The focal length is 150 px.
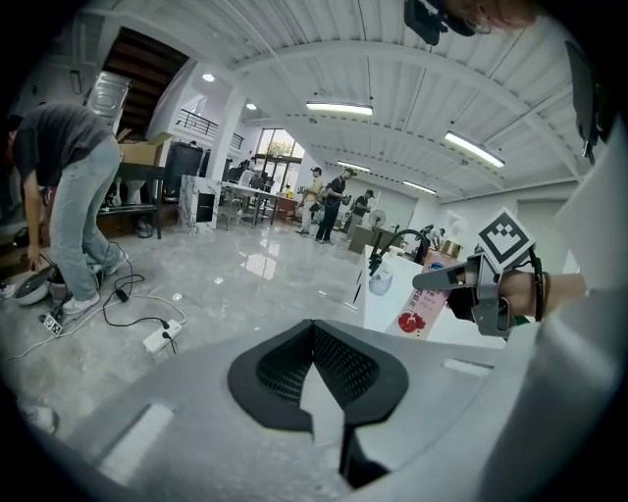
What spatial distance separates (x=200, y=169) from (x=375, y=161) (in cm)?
487.5

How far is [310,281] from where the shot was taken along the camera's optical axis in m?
1.61

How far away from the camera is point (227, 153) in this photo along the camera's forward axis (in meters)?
2.15

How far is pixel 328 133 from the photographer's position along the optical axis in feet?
11.58

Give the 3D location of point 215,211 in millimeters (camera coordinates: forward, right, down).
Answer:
(2029, -1531, -573)

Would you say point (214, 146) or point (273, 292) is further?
point (214, 146)

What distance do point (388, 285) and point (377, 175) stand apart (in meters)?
5.42

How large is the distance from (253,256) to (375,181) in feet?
15.92

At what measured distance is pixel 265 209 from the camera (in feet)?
12.27

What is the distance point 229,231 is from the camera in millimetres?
2305

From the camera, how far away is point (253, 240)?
2297 millimetres

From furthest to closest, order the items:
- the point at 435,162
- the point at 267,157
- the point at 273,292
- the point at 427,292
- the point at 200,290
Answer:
the point at 267,157, the point at 435,162, the point at 273,292, the point at 200,290, the point at 427,292

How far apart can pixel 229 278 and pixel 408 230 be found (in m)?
1.41

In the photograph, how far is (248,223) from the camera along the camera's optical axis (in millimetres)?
3225

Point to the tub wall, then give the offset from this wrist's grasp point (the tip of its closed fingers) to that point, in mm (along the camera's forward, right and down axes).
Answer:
(381, 282), offset (342, 211, 60)

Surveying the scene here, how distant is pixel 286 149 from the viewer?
15.415 ft

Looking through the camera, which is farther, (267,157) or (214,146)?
(267,157)

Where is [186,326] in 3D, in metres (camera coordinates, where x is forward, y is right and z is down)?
(0.642, -0.734, 0.453)
